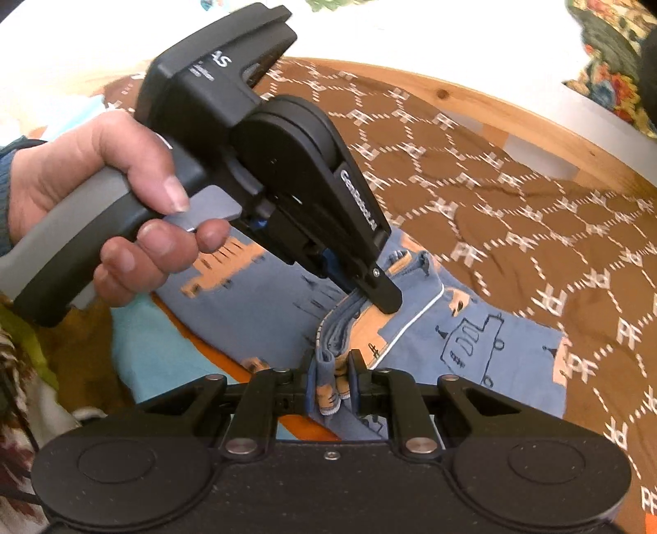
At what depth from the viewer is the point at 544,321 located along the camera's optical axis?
233 millimetres

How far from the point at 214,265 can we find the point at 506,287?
0.262 meters

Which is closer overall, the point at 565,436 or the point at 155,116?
the point at 565,436

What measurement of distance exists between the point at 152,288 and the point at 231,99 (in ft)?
0.291

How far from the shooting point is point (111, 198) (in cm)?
10.2

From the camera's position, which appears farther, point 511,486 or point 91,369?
point 91,369

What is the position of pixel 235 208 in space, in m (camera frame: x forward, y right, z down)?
(0.143, -0.047, -0.037)

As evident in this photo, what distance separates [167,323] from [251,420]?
162 millimetres

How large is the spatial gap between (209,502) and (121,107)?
0.395 metres

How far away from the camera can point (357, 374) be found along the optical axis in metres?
0.107

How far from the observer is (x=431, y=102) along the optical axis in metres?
0.441

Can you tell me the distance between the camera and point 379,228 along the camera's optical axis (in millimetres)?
143

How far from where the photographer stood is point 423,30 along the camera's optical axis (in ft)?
1.376

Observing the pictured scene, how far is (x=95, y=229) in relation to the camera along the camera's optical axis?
3.84 inches

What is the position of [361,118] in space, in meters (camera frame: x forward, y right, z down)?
(0.425, 0.046, -0.255)

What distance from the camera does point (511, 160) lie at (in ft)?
1.360

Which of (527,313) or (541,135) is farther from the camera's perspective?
(541,135)

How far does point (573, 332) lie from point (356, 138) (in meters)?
0.375

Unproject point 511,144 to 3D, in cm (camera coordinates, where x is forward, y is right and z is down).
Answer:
(41.4, 30.2, -23.3)

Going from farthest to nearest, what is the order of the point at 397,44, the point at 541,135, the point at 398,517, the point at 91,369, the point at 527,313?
the point at 397,44 → the point at 541,135 → the point at 527,313 → the point at 91,369 → the point at 398,517

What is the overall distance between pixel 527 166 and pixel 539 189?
0.077 m

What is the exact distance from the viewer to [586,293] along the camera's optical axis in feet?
0.735

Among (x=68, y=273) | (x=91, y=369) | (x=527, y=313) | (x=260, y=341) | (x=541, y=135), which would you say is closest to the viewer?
(x=68, y=273)
